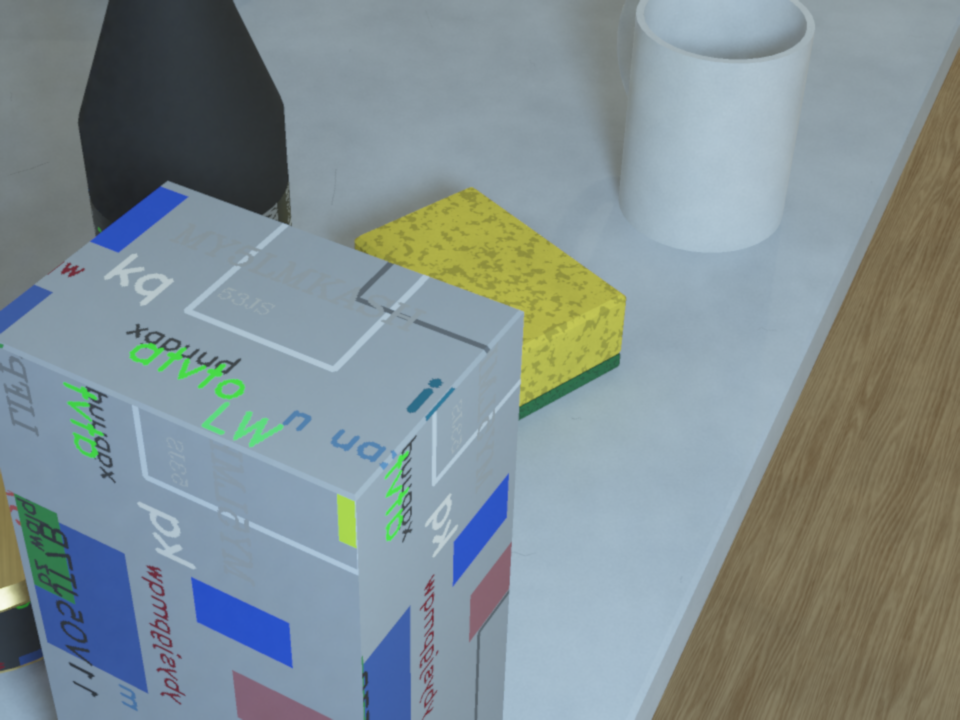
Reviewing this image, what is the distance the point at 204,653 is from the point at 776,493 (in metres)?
1.390

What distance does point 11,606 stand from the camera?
1.560 ft

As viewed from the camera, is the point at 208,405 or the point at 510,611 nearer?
the point at 208,405

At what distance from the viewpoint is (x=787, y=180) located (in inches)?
26.37

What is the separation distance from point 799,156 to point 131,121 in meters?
0.360

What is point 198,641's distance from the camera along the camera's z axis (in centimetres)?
37.4

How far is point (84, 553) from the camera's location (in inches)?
14.86

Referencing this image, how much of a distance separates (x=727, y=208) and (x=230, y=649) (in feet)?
1.141

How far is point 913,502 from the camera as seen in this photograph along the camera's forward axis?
1708 millimetres

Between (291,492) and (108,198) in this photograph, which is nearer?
(291,492)

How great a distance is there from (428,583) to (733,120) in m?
0.318

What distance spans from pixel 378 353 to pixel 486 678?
0.118 m

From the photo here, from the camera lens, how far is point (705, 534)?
54.7 centimetres

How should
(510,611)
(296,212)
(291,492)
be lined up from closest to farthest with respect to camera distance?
(291,492)
(510,611)
(296,212)

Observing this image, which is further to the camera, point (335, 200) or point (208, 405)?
point (335, 200)

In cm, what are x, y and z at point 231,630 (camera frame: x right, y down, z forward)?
(-5.5, 6.0, 36.4)

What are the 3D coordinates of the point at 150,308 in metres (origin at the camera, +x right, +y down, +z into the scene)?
(-0.072, -0.011, 0.356)

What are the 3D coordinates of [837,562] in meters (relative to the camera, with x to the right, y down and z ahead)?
(0.358, 0.203, 1.640)

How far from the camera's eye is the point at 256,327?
0.352 meters

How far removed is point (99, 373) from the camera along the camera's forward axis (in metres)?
0.339

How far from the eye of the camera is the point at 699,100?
62.4cm

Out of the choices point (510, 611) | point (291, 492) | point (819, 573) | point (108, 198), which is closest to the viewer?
point (291, 492)

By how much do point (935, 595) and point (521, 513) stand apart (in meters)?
1.157
